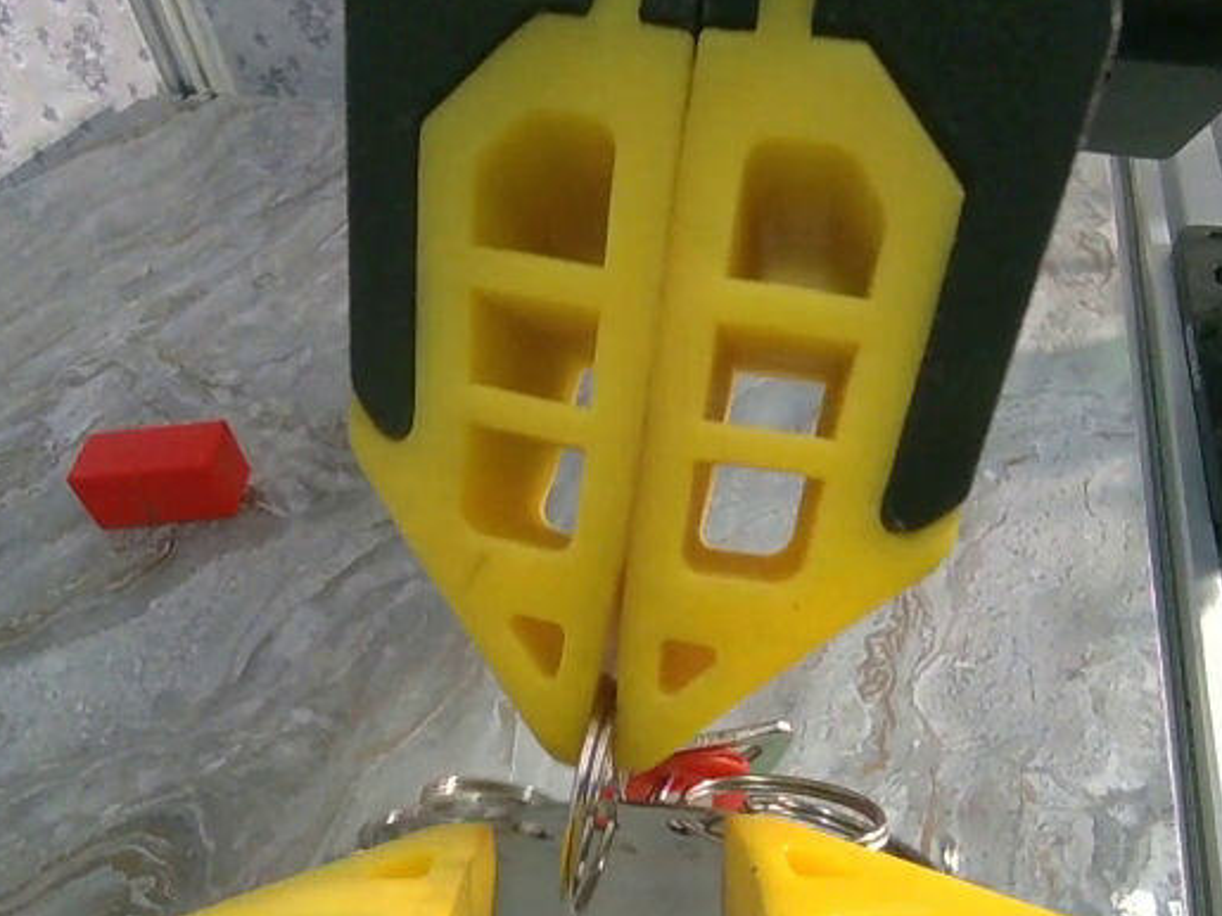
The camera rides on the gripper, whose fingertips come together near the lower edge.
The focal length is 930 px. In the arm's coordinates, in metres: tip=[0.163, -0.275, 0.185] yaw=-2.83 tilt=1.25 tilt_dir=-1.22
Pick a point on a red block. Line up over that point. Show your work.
Red block: pixel (164, 473)
Where the gripper would land: (603, 871)
Gap right in the picture ≈ -0.189 m
Gap up in the picture ≈ 0.234 m
Picture right, in the arm's axes = (cos(yaw), sin(yaw)) = (cos(-2.83), sin(-2.83)) = (-0.952, -0.307)
Picture up, in the arm's axes = (-sin(yaw), cos(yaw)) = (0.307, -0.952)
Move = gap right · picture right + gap up · picture up = -0.189 · (-0.952, -0.307) + 0.234 · (0.307, -0.952) = (0.252, -0.165) m
New position = tip + move = (0.163, -0.275) + (0.252, -0.165) = (0.415, -0.440) m
Distance to move = √(0.252² + (-0.165)²) = 0.301 m
Already lined up (within 0.02 m)? 0.301 ≥ 0.02, so no
